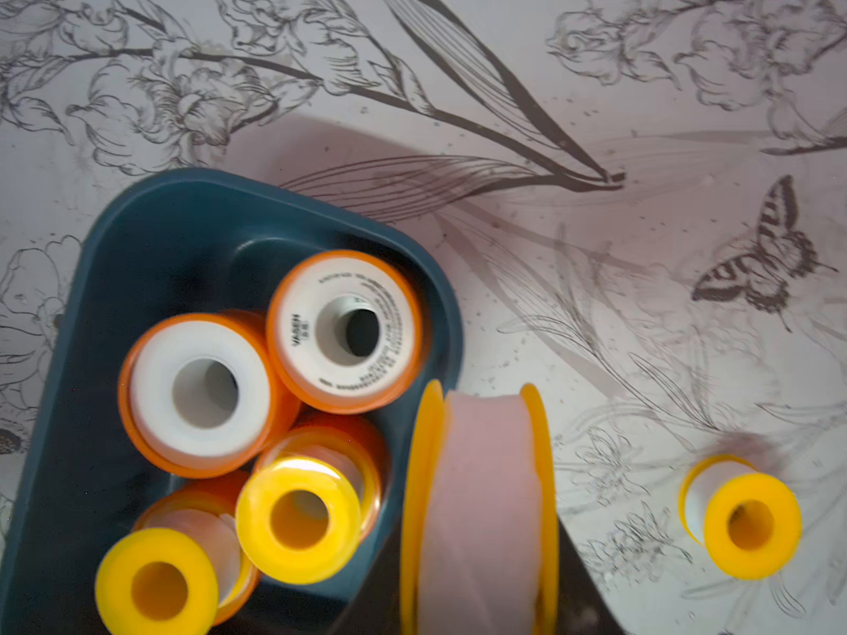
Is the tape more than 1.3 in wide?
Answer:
yes
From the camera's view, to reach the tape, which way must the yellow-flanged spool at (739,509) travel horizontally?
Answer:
left
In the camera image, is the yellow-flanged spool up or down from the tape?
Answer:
down
